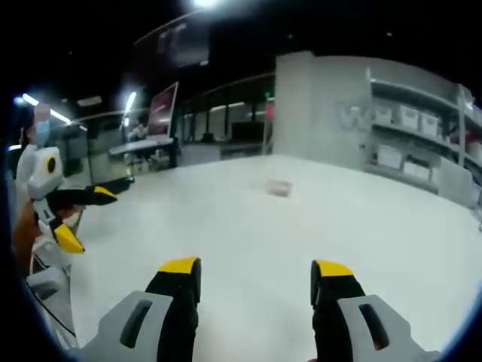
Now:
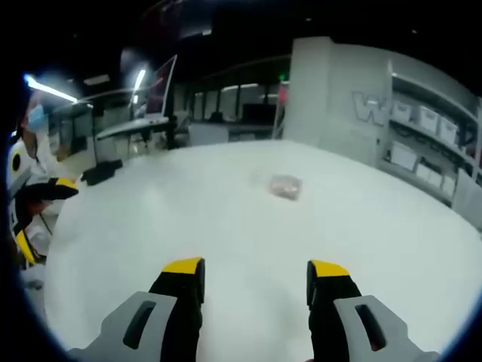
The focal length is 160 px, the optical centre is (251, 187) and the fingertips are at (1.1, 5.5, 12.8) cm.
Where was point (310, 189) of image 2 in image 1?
[300, 191]
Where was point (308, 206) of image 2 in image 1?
[300, 207]
